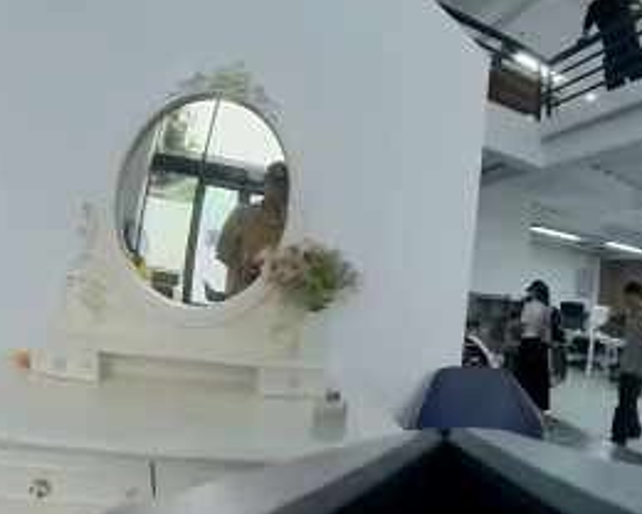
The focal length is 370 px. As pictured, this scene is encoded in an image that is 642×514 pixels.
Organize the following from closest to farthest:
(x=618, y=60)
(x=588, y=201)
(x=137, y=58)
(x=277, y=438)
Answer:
(x=277, y=438)
(x=137, y=58)
(x=618, y=60)
(x=588, y=201)

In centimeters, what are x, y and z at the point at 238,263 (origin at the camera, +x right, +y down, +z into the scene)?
(-22.6, 1.7, 104.6)

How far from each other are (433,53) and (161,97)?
0.894 meters

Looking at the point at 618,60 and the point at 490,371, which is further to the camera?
the point at 618,60

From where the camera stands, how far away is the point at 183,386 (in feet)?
2.982

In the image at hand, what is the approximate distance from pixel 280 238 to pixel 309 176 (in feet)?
0.639

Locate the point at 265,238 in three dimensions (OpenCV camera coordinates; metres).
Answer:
(-0.154, -0.050, 1.057)

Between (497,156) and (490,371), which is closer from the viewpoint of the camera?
(490,371)

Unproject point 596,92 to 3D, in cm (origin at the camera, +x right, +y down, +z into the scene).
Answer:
(240.1, -151.6, 253.9)

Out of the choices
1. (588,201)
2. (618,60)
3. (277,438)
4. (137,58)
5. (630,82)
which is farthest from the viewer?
(588,201)

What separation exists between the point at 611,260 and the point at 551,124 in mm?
2788

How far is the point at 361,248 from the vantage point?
1113mm

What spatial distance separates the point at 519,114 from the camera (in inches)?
112.80

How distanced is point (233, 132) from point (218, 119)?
0.054 meters

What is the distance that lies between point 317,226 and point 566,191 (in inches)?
147.72

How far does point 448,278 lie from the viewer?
1185mm

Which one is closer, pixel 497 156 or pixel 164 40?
pixel 164 40

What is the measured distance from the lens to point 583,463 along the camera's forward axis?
6.7cm

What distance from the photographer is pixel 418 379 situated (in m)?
1.158

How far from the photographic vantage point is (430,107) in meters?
1.166

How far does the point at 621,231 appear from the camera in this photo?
3.889 metres

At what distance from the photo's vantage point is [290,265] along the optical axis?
91.5 cm

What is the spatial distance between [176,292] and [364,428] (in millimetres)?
592
